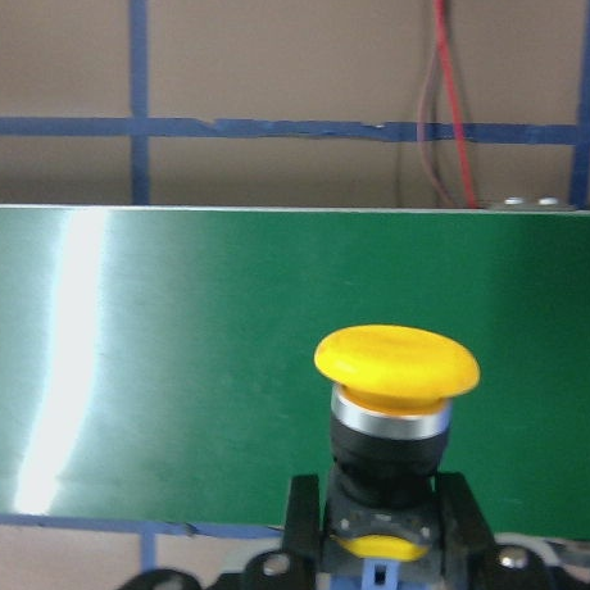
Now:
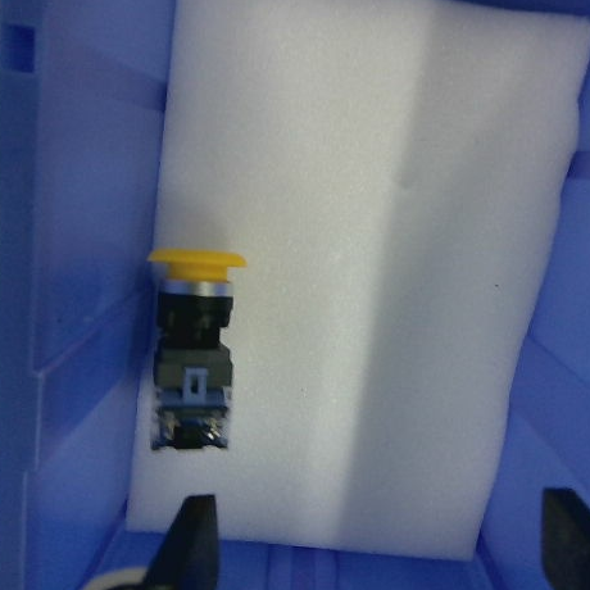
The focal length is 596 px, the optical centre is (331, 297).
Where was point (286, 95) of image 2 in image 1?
out of view
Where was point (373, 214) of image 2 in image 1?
out of view
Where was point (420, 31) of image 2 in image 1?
out of view
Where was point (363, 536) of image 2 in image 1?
out of view
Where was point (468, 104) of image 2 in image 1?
out of view
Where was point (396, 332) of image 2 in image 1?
out of view
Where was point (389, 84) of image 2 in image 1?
out of view
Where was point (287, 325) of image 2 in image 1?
out of view
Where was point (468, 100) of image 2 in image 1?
out of view
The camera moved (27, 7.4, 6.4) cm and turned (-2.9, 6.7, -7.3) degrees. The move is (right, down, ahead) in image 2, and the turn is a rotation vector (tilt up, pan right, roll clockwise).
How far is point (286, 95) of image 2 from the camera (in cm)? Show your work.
Match in image 1: out of view, so can't triangulate
Depth by eye ≈ 24.2 cm
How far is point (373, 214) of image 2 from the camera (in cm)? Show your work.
Match in image 1: out of view, so can't triangulate
Depth by eye ≈ 25.5 cm
